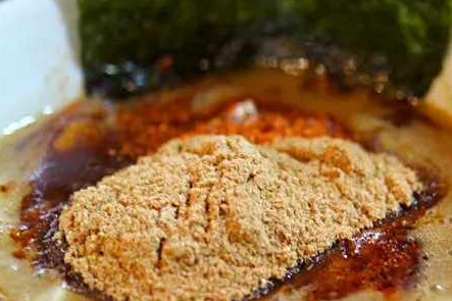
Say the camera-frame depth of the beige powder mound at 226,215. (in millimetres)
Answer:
approx. 244 millimetres
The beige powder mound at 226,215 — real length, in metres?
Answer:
approx. 0.066 metres
